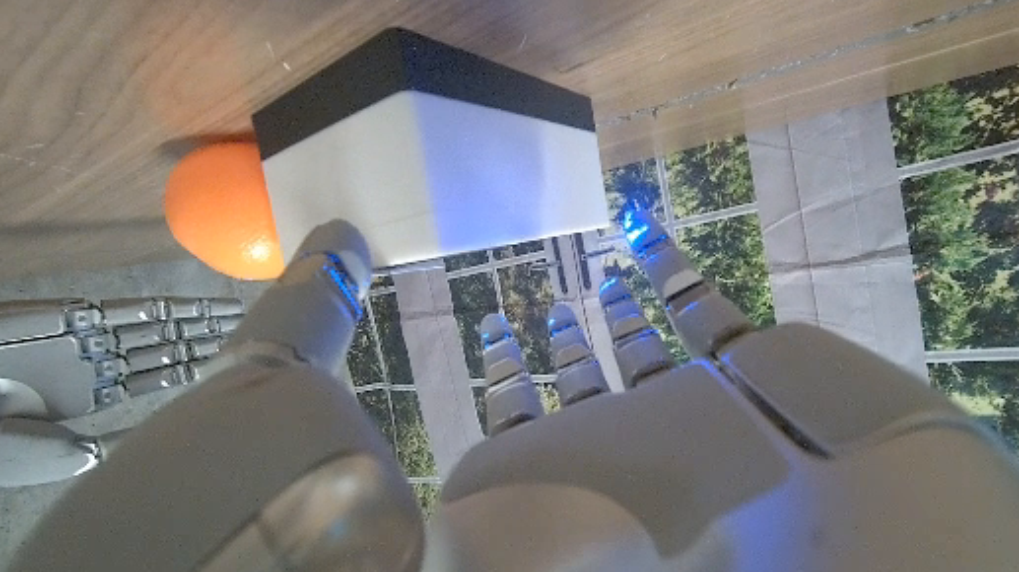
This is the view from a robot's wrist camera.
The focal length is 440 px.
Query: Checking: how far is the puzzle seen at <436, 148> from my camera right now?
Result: Approximately 0.180 meters.
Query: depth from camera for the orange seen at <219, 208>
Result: Approximately 0.233 meters.
